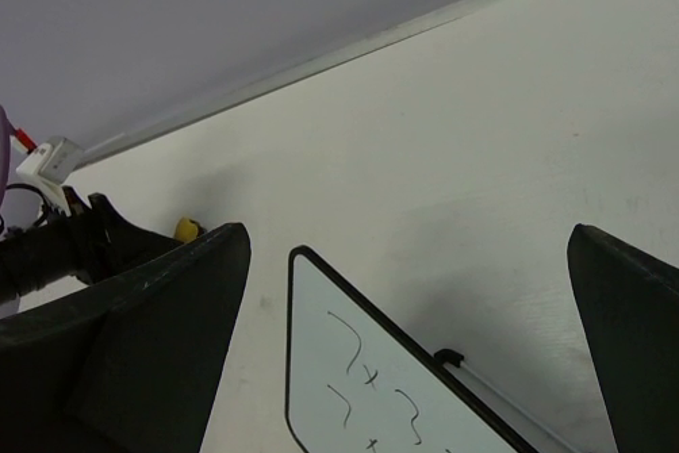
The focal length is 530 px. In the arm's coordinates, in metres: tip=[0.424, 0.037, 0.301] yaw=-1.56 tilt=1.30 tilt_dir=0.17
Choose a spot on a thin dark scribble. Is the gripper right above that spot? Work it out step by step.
Thin dark scribble: at (418, 442)
Going straight down, the gripper lands at: (606, 322)
Error right in the picture ≈ -0.097 m
Error up in the picture ≈ -0.074 m
Picture right, in the arm's axes = (cos(yaw), sin(yaw)) = (cos(-1.56), sin(-1.56)) = (0.011, -1.000)
Picture up, in the arm's axes = (-sin(yaw), cos(yaw)) = (1.000, 0.011)
Move = error right * picture right + error up * picture up = -0.097 * (0.011, -1.000) + (-0.074) * (1.000, 0.011) = (-0.075, 0.096) m
New position = tip + move = (0.424, 0.037) + (-0.075, 0.096) = (0.349, 0.133) m
Distance to move = sqrt((-0.075)^2 + 0.096^2) = 0.122 m
Lined up (within 0.02 m)? 0.122 >= 0.02, so no
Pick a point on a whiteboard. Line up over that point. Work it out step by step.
Whiteboard: at (379, 418)
Going straight down, the gripper lands at: (606, 322)
Error right in the picture ≈ -0.130 m
Error up in the picture ≈ -0.063 m
Picture right, in the arm's axes = (cos(yaw), sin(yaw)) = (cos(-1.56), sin(-1.56)) = (0.011, -1.000)
Picture up, in the arm's axes = (-sin(yaw), cos(yaw)) = (1.000, 0.011)
Move = error right * picture right + error up * picture up = -0.130 * (0.011, -1.000) + (-0.063) * (1.000, 0.011) = (-0.064, 0.129) m
New position = tip + move = (0.424, 0.037) + (-0.064, 0.129) = (0.360, 0.166) m
Distance to move = sqrt((-0.064)^2 + 0.129^2) = 0.144 m
Lined up already (within 0.02 m)? 0.144 >= 0.02, so no
